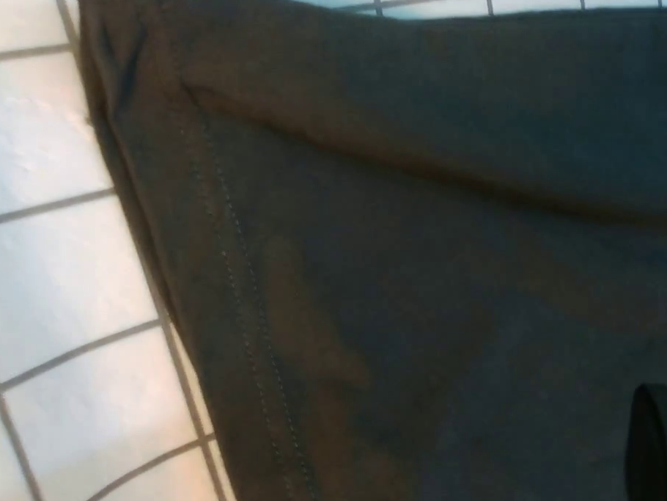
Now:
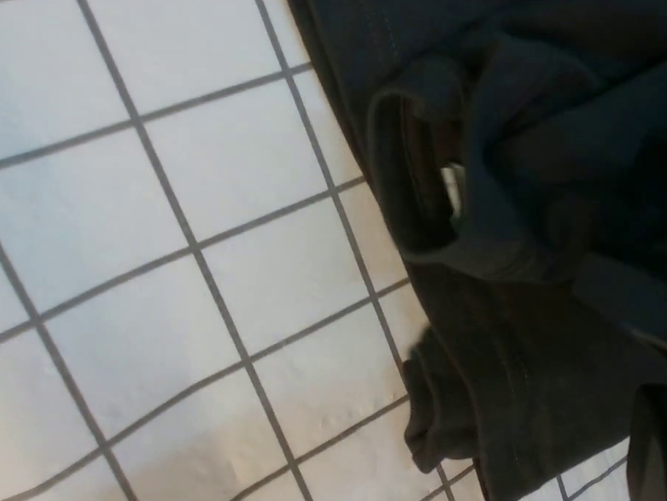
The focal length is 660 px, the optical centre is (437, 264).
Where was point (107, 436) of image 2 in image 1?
out of view
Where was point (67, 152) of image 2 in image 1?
[129, 341]
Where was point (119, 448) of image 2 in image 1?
out of view
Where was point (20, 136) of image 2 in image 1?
[88, 328]
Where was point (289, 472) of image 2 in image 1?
out of view
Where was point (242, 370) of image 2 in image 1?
out of view
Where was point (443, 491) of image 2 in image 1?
out of view
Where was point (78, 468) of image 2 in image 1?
out of view
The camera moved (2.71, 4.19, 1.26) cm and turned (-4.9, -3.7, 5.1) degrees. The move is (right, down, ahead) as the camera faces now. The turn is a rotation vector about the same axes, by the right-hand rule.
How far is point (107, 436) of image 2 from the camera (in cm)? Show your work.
Same point in image 1: out of view, so can't triangulate
Estimated depth ≈ 18.6 cm
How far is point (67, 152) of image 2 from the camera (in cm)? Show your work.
Same point in image 1: (129, 341)
Lens distortion: small
Corrected for the turn = (129, 341) rotated by (4.9, 3.7, -5.1) degrees = (187, 307)
Disparity in y = 307 - 152 = 155 px
Pixels from centre = 307 - 264 = 43 px
Depth = (focal length × move down - pixels from centre × move ahead) / disparity = (660 × 4.19 - 43 × 1.26) / 155 = (2765.4 - 54.18) / 155 = 2711.22 / 155 = 17.5 cm
